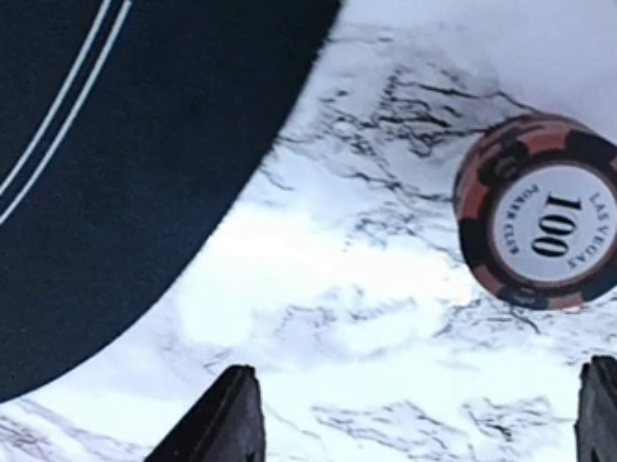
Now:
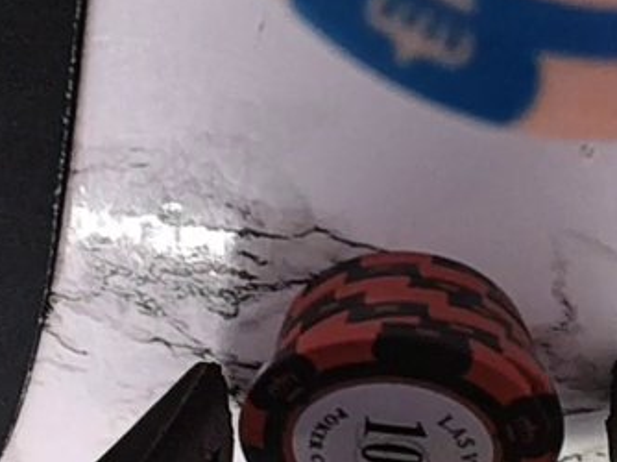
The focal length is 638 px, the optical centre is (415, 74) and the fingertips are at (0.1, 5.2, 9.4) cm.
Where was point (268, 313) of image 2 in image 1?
[452, 154]
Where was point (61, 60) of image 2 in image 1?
out of view
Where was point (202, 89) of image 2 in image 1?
out of view
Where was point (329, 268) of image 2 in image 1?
[502, 122]
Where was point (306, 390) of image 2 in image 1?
[518, 169]
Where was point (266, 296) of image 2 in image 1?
[454, 140]
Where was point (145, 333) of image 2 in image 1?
[350, 170]
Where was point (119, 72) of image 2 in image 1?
out of view
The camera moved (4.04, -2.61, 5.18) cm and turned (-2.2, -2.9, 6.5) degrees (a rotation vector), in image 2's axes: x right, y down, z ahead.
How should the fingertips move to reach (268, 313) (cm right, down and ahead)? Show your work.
In image 1: (452, 154)
Lens distortion: large, but it mostly cancels out here
Corrected for the turn = (452, 154) rotated by (2.2, 2.9, -6.5) degrees = (492, 123)
Shift in x = 492 − 268 = 224 px
Pixels from centre = 492 − 415 = 77 px
Depth = (focal length × move right − pixels from centre × move ahead) / shift = (638 × 4.04 − 77 × 5.18) / 224 = (2577.52 − 398.86) / 224 = 2178.66 / 224 = 9.7 cm
Right of the camera ≈ -2.4 cm
Down from the camera ≈ 3.9 cm
Offset = (right, down, depth) − fingertips = (-2.4, 3.9, 9.7) − (0.1, 5.2, 9.4) = (-2.5, -1.3, 0.3) cm
Would closing now pinch that exact spot? maybe
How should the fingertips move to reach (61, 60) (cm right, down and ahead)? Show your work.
In image 1: out of view, so can't triangulate
Depth ≈ 8.3 cm
Right of the camera ≈ -5.1 cm
Down from the camera ≈ -0.2 cm
Offset = (right, down, depth) − fingertips = (-5.1, -0.2, 8.3) − (0.1, 5.2, 9.4) = (-5.2, -5.4, -1.1) cm
Would closing now pinch that exact spot? no
